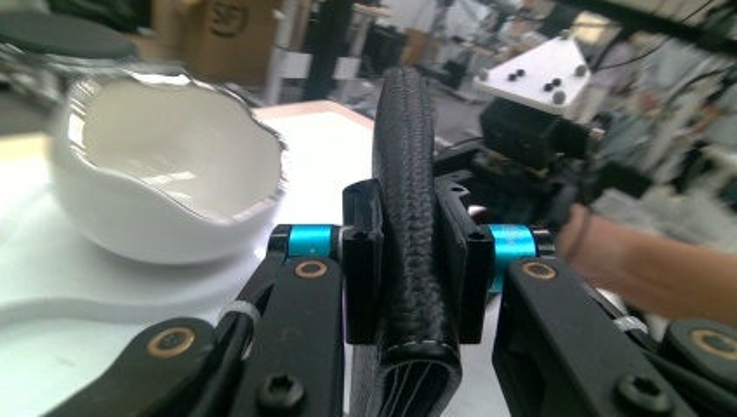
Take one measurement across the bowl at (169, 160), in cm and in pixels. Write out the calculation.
Real size ≈ 12.1 cm
Opposite edges: (167, 75), (167, 263)
Apparent size = 263 − 75 = 188 px
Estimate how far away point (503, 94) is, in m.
0.197
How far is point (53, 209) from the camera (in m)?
0.253
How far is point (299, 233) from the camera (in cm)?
9.0
